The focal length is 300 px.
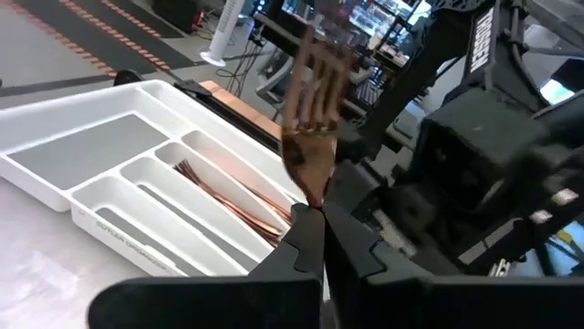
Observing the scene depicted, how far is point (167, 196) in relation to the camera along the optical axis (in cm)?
38.5

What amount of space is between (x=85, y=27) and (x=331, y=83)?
3075mm

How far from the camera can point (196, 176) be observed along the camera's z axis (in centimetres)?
43.4

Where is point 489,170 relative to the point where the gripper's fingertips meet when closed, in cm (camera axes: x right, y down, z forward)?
(8.2, -1.8, 2.9)

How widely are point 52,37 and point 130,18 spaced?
1112 mm

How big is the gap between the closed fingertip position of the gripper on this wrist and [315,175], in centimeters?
1.6

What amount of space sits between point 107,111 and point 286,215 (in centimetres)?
31.6

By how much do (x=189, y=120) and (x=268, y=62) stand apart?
165.6cm

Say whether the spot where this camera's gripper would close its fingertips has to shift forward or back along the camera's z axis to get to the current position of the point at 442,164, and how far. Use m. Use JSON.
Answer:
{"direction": "forward", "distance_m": 0.052}

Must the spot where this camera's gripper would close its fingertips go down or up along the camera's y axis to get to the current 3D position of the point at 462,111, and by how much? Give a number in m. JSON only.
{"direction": "up", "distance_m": 0.047}

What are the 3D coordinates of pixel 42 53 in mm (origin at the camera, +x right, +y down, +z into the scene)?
(-1621, -733, 1883)

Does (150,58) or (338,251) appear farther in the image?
(150,58)

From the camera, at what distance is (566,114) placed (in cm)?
16.3

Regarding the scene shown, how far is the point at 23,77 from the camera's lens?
1635 millimetres

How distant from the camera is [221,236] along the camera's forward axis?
0.39m

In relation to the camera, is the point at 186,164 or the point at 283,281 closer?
the point at 283,281

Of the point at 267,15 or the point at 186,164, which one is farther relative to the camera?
the point at 267,15

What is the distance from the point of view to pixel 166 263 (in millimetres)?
285

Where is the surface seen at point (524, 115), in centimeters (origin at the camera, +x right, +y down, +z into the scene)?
(11.0, -2.5, 14.1)

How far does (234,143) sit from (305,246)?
1.533ft

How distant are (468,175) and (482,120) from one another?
0.03m

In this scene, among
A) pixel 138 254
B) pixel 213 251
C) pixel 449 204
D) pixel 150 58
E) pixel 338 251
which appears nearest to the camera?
pixel 338 251

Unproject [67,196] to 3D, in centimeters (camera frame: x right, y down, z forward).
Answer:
(-21.7, 2.7, 28.0)

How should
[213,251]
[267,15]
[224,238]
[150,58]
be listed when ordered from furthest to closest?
[150,58], [267,15], [224,238], [213,251]

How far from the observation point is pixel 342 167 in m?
0.19

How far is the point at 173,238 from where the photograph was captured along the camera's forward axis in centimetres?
33.3

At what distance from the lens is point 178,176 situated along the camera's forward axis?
1.254ft
